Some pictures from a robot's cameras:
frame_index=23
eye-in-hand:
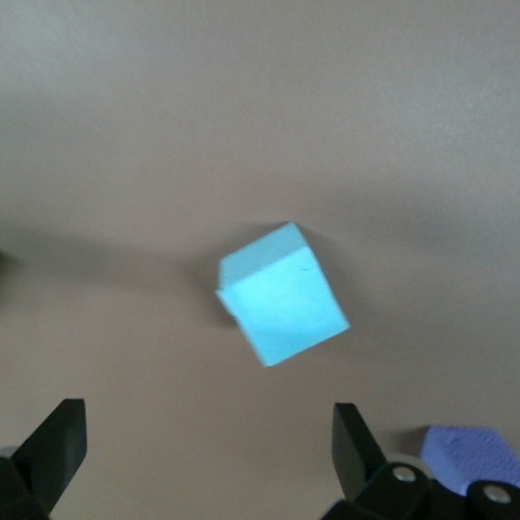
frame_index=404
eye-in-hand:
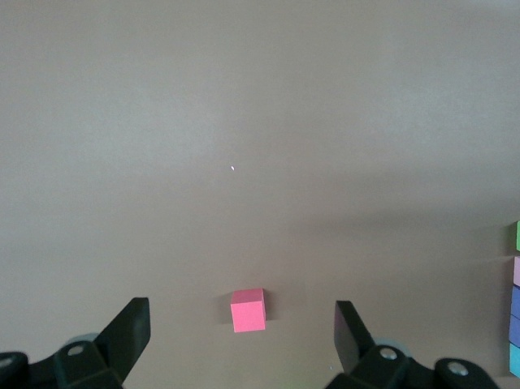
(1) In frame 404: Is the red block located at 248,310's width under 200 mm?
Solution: yes
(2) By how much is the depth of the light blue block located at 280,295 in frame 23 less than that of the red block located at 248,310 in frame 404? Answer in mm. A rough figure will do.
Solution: 354 mm
